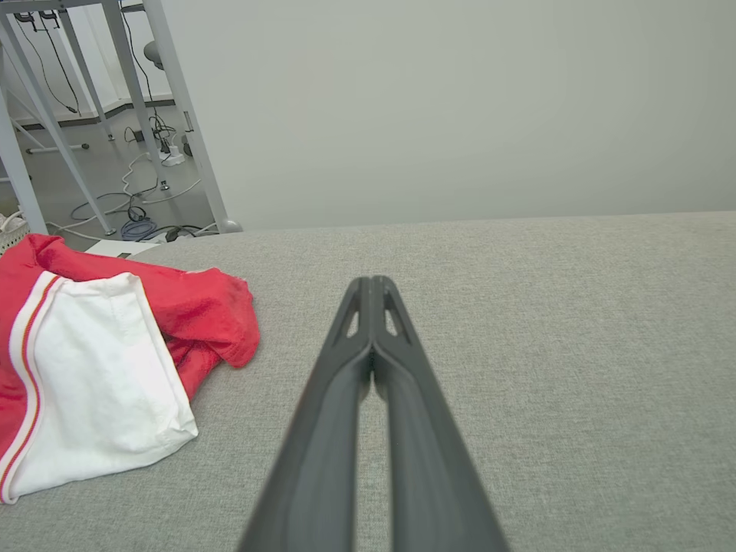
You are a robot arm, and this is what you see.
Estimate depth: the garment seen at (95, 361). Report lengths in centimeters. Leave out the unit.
24
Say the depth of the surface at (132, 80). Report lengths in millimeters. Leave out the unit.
1235
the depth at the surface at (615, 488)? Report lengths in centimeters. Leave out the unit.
21
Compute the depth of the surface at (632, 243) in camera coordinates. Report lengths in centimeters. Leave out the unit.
39
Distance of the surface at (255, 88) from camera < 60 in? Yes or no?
Yes.
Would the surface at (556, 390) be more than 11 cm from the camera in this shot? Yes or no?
Yes.
